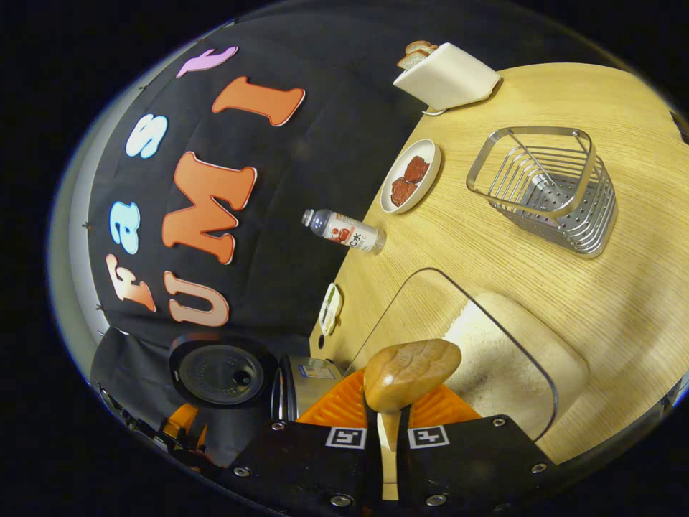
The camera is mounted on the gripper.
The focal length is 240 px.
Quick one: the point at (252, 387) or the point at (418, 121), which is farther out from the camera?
the point at (418, 121)
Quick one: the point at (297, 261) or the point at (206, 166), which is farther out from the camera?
the point at (297, 261)
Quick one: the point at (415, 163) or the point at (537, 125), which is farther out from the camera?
the point at (415, 163)
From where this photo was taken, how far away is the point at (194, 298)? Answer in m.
around 0.775m
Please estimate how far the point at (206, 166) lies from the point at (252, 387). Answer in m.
around 0.707m
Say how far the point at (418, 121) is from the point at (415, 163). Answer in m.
around 0.308m
